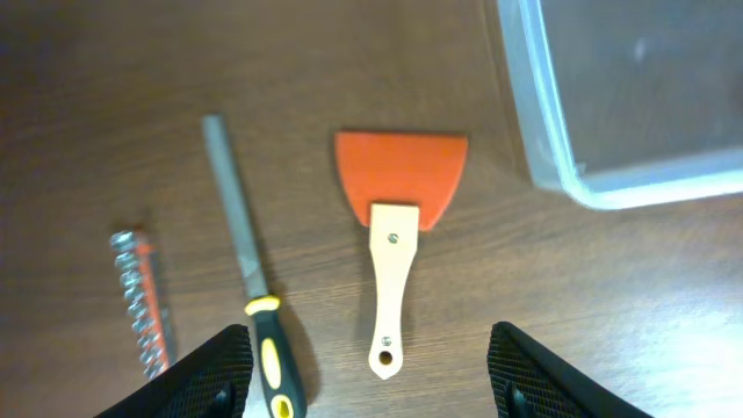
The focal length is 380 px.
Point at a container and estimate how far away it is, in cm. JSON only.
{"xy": [625, 67], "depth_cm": 26.0}
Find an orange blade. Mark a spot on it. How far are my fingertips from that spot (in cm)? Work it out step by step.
Where the fingertips would meet: at (369, 343), depth ~ 9.5 cm
Orange blade: at (398, 167), depth ~ 28.0 cm
Ahead = object depth - fingertip depth = 28.0 - 9.5 = 18.5 cm
Right of the fingertips ~ 2.0 cm
Down from the fingertips ~ -6.5 cm
Distance = sqrt(ahead**2 + right**2 + down**2) = sqrt(18.5**2 + 2.0**2 + (-6.5)**2) = 19.7 cm
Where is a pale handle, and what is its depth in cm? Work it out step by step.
Location: (392, 225)
Opposite edges: (388, 378), (395, 205)
Size in the image = sqrt((395 - 388)**2 + (378 - 205)**2) = 173 px
Real size ~ 12.9 cm
Depth = focal length * real size / size in the image = 380 * 12.9 / 173 = 28.3 cm
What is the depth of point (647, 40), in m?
0.257
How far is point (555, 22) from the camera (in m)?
0.265
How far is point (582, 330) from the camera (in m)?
0.270
